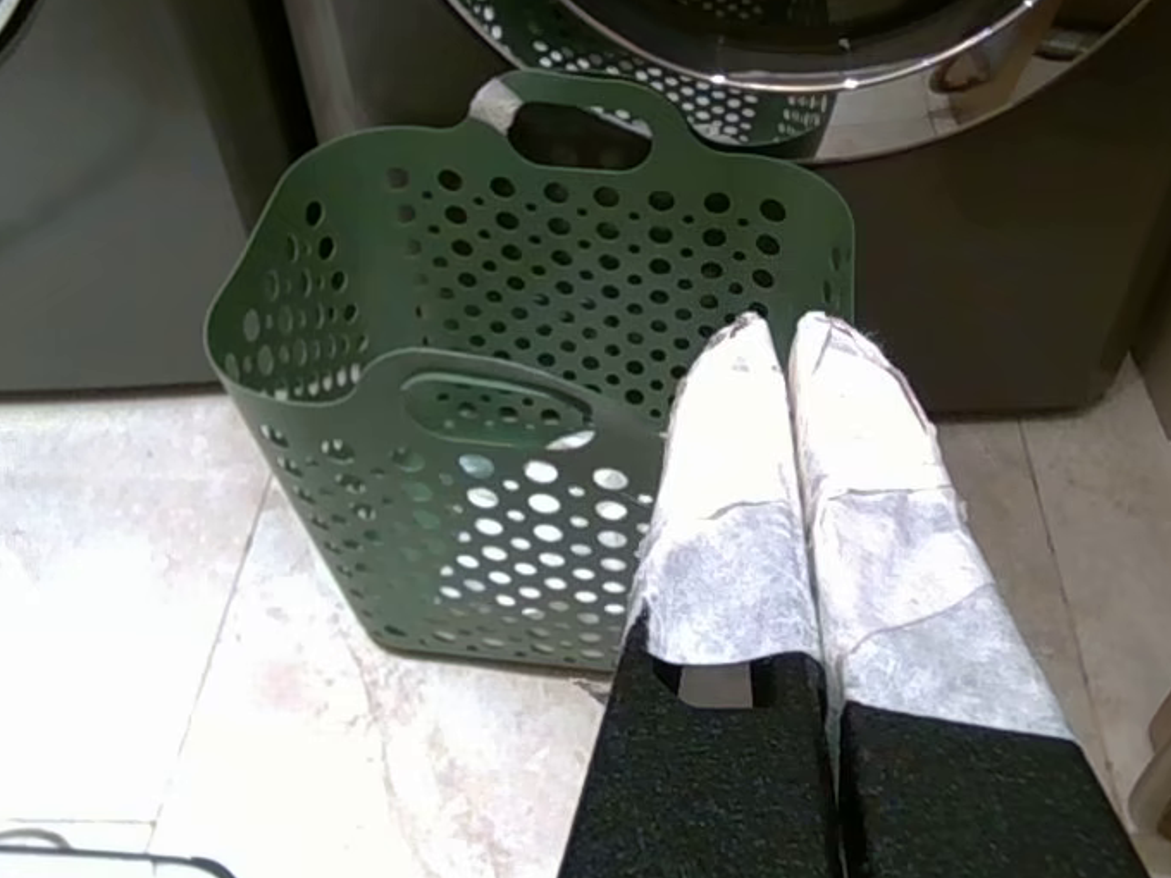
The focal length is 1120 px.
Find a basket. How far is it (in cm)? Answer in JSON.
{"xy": [476, 296], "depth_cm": 86.5}
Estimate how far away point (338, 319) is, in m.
0.81
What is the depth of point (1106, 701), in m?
0.82
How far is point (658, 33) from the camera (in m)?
0.71
